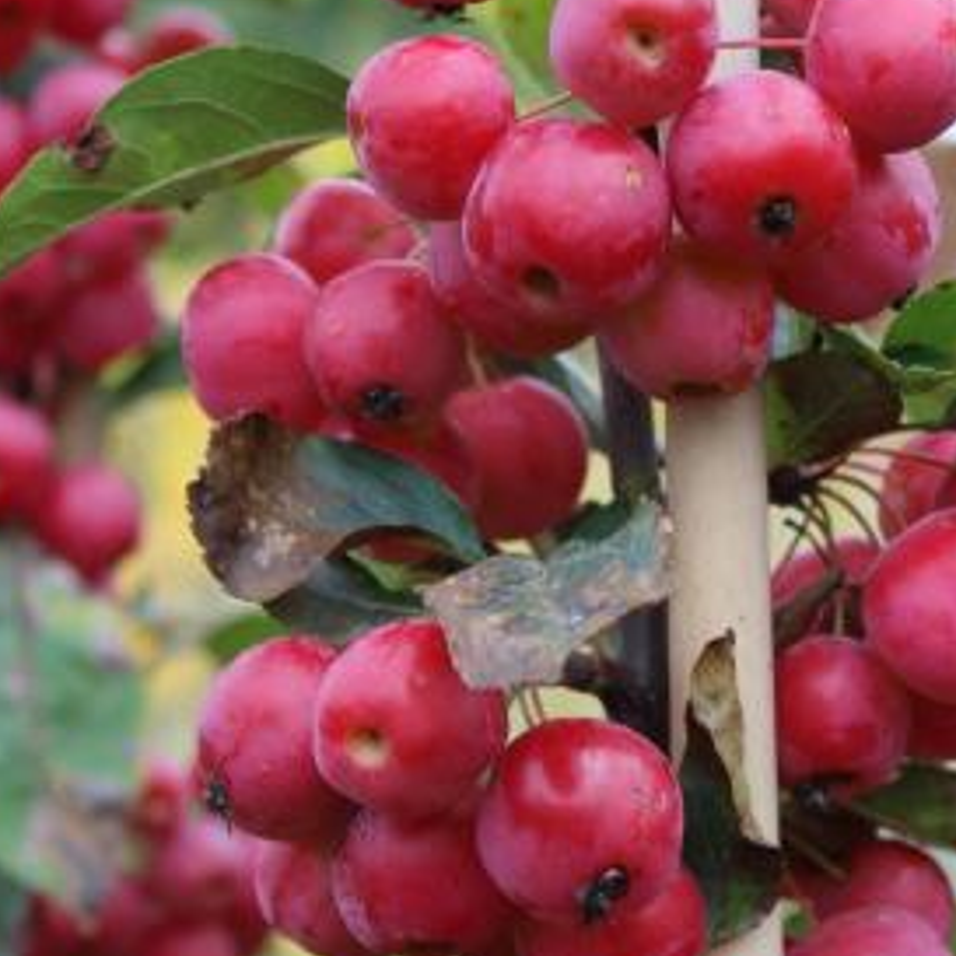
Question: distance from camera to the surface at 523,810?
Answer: In this image, the depth of the surface at 523,810 is roughly 53.1 cm.

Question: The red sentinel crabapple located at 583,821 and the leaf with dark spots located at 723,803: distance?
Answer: distance from the red sentinel crabapple located at 583,821 to the leaf with dark spots located at 723,803 is roughly 3.9 cm

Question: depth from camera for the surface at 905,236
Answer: From the lens, the surface at 905,236 is about 56.3 cm away.

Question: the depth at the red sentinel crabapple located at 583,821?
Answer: From the viewpoint of this photo, the red sentinel crabapple located at 583,821 is 52.6 cm away.

